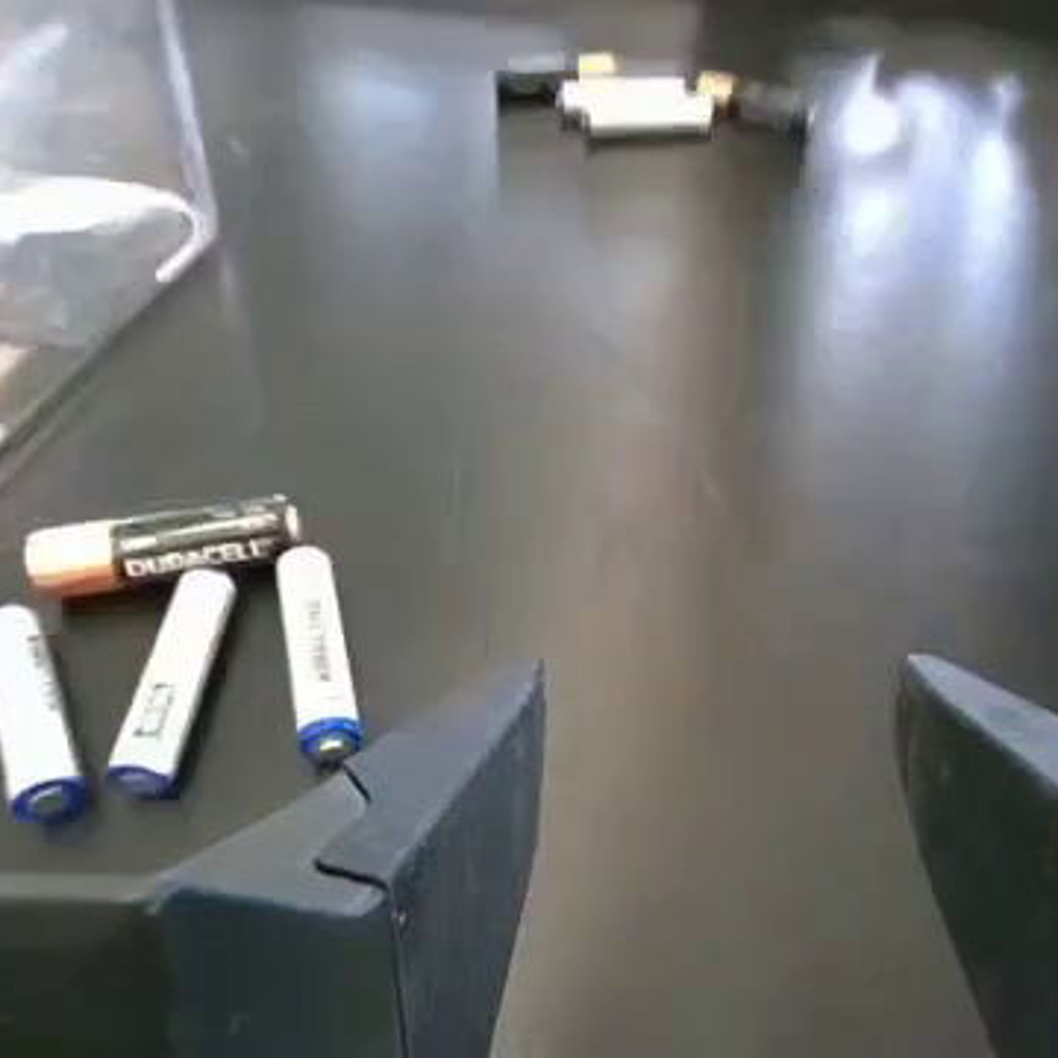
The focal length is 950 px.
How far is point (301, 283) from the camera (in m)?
0.267
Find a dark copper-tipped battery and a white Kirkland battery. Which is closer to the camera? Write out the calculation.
Dark copper-tipped battery: pixel (119, 553), depth ≈ 18.4 cm
White Kirkland battery: pixel (327, 730), depth ≈ 16.3 cm
Compare the depths: 16.3 < 18.4
Answer: white Kirkland battery
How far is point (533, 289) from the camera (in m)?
0.266
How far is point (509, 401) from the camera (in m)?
0.234
